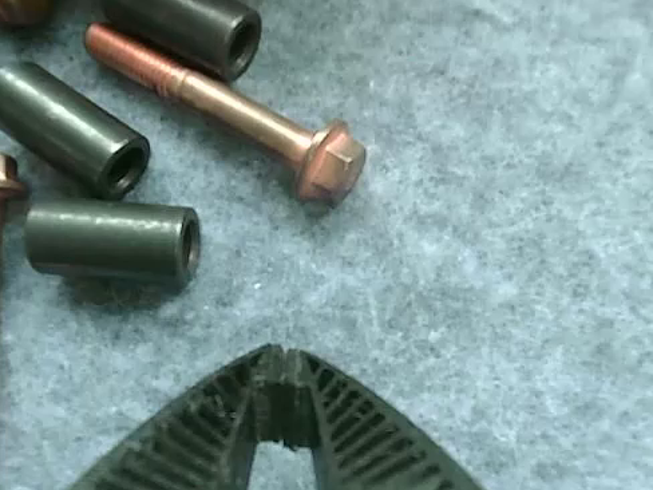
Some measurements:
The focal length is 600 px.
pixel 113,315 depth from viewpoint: 6 inches
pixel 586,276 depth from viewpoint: 5 inches
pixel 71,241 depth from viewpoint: 5 inches
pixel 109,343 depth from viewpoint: 6 inches
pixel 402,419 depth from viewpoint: 4 inches
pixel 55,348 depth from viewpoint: 6 inches
